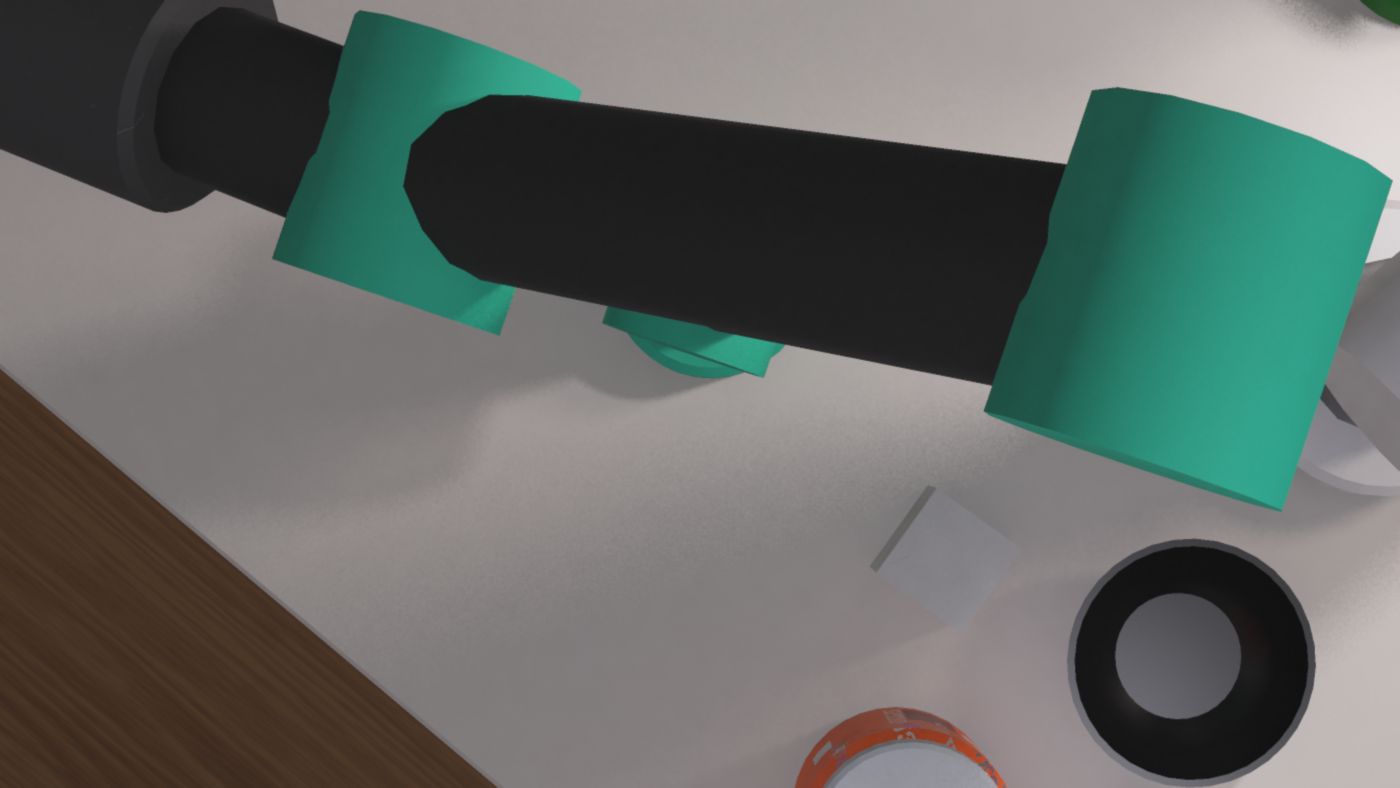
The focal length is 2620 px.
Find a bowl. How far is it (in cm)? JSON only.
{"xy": [1191, 663], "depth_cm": 108.2}
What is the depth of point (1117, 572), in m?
1.053
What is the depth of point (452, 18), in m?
1.087
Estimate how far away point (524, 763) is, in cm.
108.5
